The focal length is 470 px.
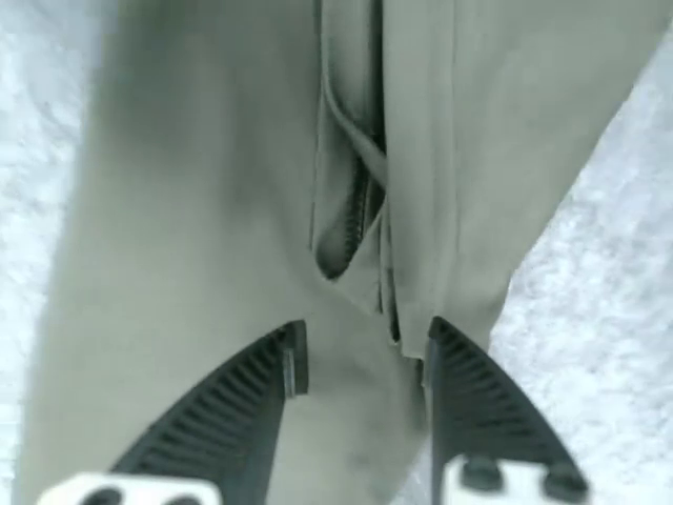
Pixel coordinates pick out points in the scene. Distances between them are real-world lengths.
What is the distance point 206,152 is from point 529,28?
0.334ft

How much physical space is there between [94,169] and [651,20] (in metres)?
0.174

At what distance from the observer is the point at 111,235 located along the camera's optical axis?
16.7 cm

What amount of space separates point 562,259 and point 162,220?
142mm

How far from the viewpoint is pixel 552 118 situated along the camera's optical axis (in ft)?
0.449

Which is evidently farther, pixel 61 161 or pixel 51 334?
pixel 51 334

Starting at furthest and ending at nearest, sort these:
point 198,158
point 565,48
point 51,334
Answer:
point 51,334
point 198,158
point 565,48

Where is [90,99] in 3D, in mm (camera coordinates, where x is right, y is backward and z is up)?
(-76, -148, 48)

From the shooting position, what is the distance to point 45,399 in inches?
7.69

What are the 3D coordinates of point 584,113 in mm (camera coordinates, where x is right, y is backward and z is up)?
(72, -138, 41)

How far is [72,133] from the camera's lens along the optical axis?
153 mm

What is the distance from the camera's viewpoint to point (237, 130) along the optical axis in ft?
0.500

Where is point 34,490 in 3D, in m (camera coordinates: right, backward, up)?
(-0.137, -0.216, -0.108)

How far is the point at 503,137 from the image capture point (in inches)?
5.42

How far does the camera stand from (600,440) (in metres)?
0.205

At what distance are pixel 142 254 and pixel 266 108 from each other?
0.224 ft

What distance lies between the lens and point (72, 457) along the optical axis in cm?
20.7

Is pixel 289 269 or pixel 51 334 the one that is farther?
pixel 51 334

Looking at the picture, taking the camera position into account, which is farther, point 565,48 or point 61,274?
point 61,274

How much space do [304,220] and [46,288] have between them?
0.330 feet

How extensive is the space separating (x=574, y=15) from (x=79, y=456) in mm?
245

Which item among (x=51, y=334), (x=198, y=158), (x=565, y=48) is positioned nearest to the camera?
(x=565, y=48)

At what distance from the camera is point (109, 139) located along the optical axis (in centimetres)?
15.3
